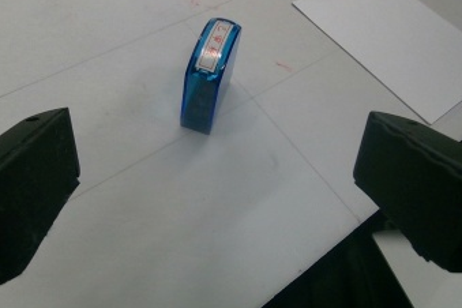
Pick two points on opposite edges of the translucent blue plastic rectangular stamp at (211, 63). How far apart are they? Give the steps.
Real size ≈ 6.7 cm
Endpoints: (190, 127), (226, 20)
Size in the image = √((226 − 190)² + (127 − 20)²) = 113 px
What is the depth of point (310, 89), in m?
0.220
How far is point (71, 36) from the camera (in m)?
0.229
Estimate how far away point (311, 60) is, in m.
0.232
